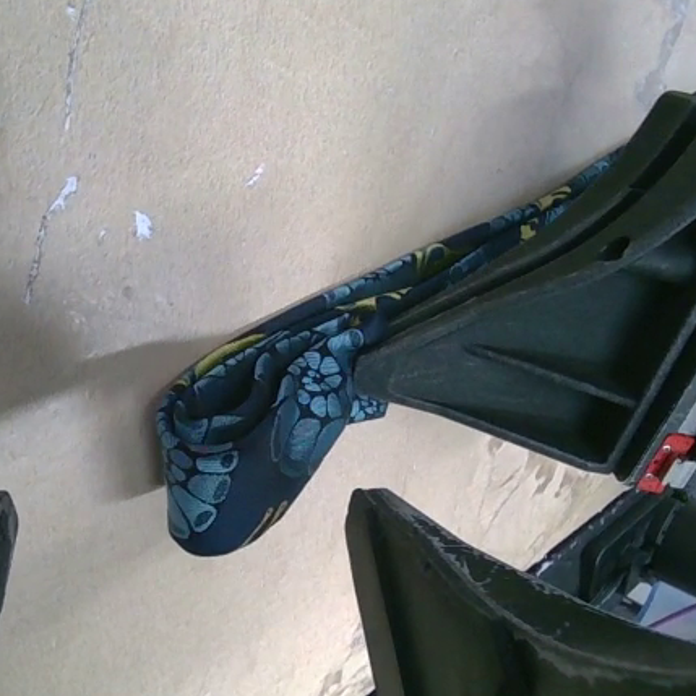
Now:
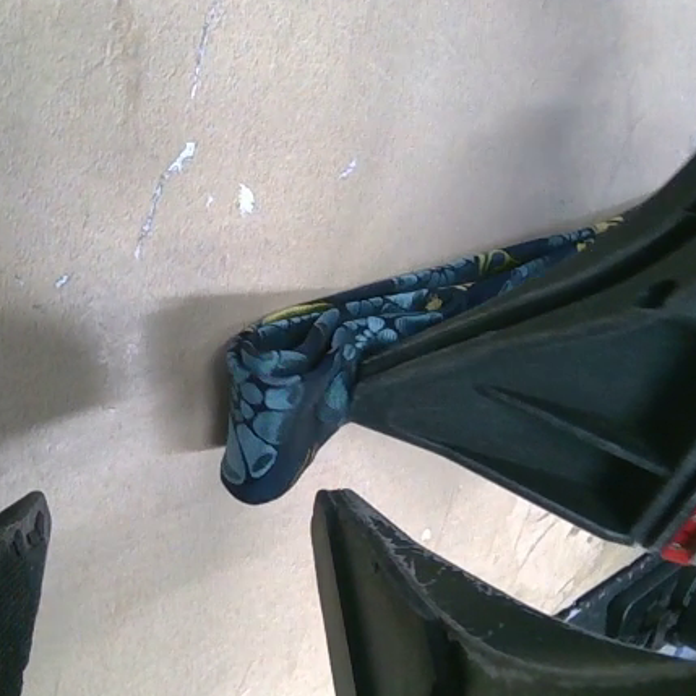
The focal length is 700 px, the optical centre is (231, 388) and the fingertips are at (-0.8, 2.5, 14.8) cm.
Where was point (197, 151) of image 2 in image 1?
[80, 185]
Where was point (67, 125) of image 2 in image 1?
out of view
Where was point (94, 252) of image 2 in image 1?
out of view
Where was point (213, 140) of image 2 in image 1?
[97, 170]
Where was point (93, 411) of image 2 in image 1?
[1, 462]
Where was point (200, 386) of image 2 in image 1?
[128, 434]
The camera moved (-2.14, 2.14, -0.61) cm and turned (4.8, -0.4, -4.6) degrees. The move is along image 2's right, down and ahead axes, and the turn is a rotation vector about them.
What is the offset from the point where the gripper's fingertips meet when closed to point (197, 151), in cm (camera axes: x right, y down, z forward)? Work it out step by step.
In image 1: (80, 185)
Lens distortion: small
Without the rotation = (80, 185) rotated by (-4.8, 0.4, 4.6) degrees = (102, 236)
Shift in x = 102 - 197 = -95 px
Pixels from centre = 102 - 231 = -129 px
Depth = (focal length × move right - pixels from centre × move ahead) / shift = (700 × (-2.14) - (-129) × (-0.61)) / (-95) = (-1498 - 78.69) / (-95) = -1576.69 / (-95) = 16.6 cm
Right of the camera = (x - centre x) × depth / focal length = (197 - 231) × 16.6 / 700 = -0.8 cm
Down from the camera = (y - centre y) × depth / focal length = (151 - 388) × 16.6 / 700 = -5.6 cm
From the fingertips = (right, down, depth) - fingertips = (-0.8, -5.6, 16.6) - (-0.8, 2.5, 14.8) = (0.0, -8.1, 1.8) cm
Between the fingers? no
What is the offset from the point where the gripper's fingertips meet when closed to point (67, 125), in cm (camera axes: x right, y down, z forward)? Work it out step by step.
In image 1: out of view, so can't triangulate
Estimated depth ≈ 14.6 cm
Right of the camera = (x - centre x) × depth / focal length = (67 - 231) × 14.6 / 700 = -3.4 cm
Down from the camera = (y - centre y) × depth / focal length = (125 - 388) × 14.6 / 700 = -5.5 cm
From the fingertips = (right, down, depth) - fingertips = (-3.4, -5.5, 14.6) - (-0.8, 2.5, 14.8) = (-2.6, -8.0, -0.2) cm
Between the fingers? no
